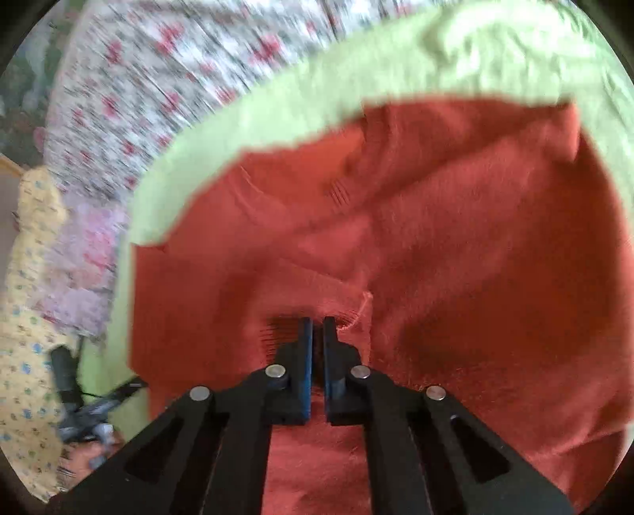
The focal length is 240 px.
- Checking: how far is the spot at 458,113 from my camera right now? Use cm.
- 13.0 centimetres
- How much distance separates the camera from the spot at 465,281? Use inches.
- 4.5 inches
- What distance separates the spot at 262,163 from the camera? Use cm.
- 22.8 centimetres
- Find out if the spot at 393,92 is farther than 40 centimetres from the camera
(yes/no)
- No
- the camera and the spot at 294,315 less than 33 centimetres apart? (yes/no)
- Yes
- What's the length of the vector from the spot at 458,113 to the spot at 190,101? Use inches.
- 14.4 inches
